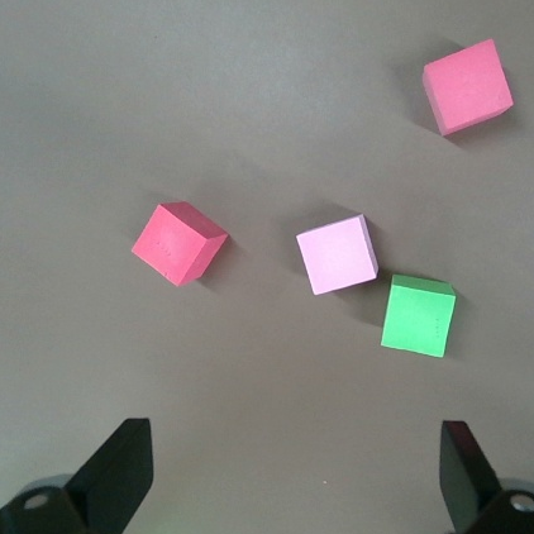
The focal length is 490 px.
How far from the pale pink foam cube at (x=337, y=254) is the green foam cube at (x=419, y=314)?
Close to 95 mm.
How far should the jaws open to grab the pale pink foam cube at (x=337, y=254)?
Roughly 65 mm.
